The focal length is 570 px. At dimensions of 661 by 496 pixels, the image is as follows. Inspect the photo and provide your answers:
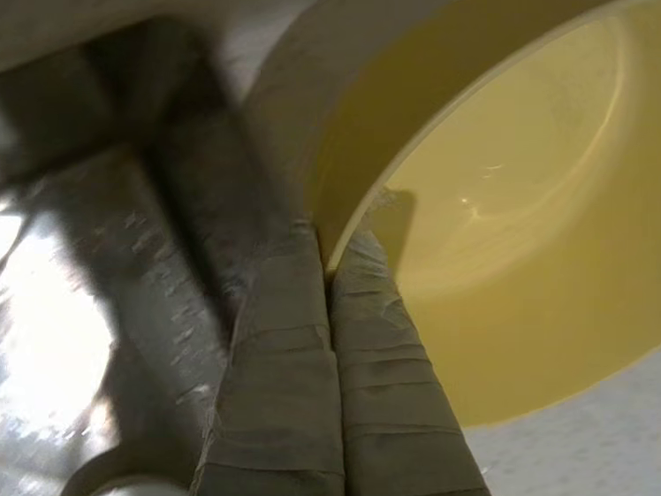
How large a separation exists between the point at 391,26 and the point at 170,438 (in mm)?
327

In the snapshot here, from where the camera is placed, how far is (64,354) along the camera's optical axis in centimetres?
38.8

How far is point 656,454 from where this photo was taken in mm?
314

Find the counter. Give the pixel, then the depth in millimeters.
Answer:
[623,488], 309 millimeters

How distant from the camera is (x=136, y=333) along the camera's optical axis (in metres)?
0.407

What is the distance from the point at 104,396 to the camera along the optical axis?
399 millimetres

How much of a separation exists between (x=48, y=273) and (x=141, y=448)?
5.83 inches

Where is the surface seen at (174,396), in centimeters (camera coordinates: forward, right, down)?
(41.9, -11.9, 11.3)

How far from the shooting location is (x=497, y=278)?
8.14 inches

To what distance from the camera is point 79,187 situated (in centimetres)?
38.7

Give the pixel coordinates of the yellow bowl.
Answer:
(570,195)

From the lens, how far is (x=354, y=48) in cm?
24.6

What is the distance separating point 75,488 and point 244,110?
31.9cm

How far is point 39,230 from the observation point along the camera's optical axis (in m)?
0.378

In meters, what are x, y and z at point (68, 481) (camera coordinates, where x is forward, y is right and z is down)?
(0.390, -0.192, 0.171)
